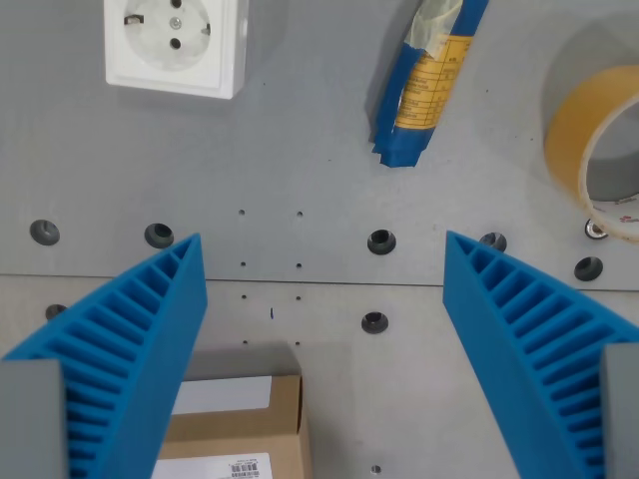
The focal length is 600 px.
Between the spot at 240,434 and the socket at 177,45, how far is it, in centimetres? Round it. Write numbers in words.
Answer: twenty-three centimetres
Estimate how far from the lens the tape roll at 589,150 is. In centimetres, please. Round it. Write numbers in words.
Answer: thirty-one centimetres
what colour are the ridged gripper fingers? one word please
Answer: blue
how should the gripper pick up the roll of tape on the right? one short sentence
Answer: grip it gently across the rim or outer sides so it doesn't get crushed or roll away.
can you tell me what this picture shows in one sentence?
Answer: a robot gripper's view looking down at a grey surface with holes in it, with a white wall socket, a blue packet with a yellow label, a roll of tape and a brown cardboard box lying around.
